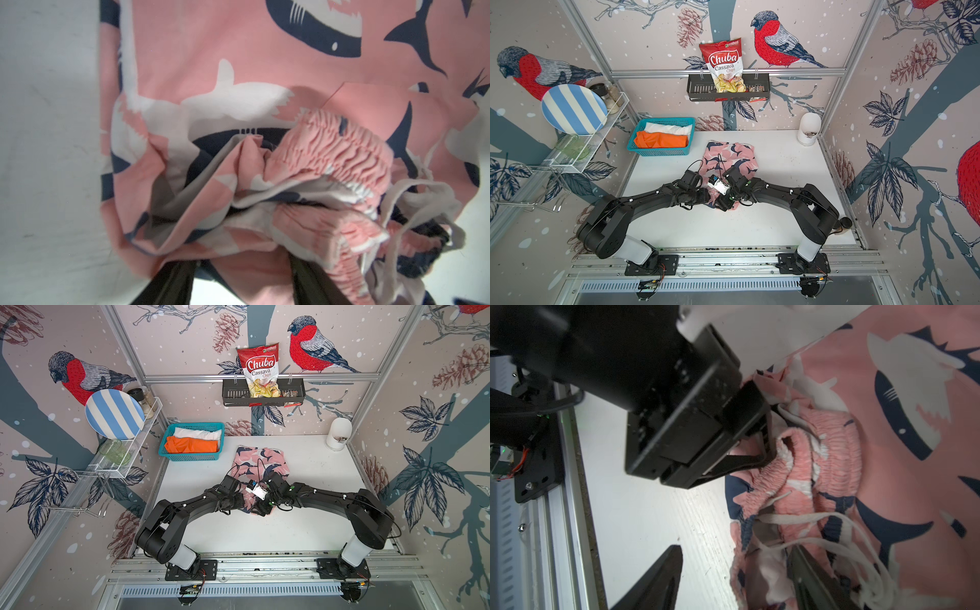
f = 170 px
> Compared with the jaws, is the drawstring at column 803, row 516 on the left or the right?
Right.
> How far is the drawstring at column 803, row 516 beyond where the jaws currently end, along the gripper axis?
2.6 cm.
